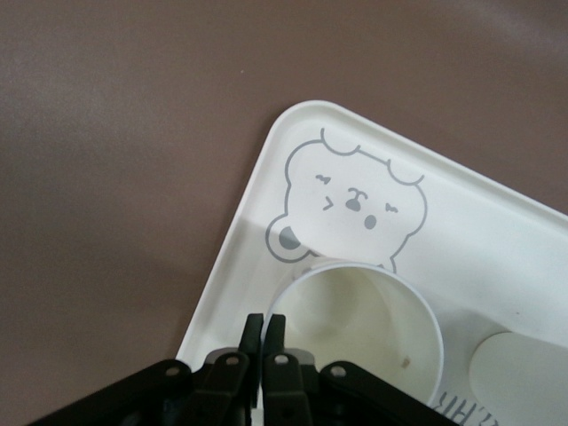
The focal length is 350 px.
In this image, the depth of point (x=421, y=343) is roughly 16.4 cm.
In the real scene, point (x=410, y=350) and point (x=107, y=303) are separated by 17.7 cm, point to point.
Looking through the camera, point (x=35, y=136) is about 20.3 cm away.
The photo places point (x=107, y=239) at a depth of 21.0 cm.
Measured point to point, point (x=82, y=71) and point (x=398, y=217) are 22.0 cm apart.
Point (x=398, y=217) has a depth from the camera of 23.3 cm.
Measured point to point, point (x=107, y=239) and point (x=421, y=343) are 18.6 cm apart.
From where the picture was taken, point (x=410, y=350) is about 16.9 cm away.
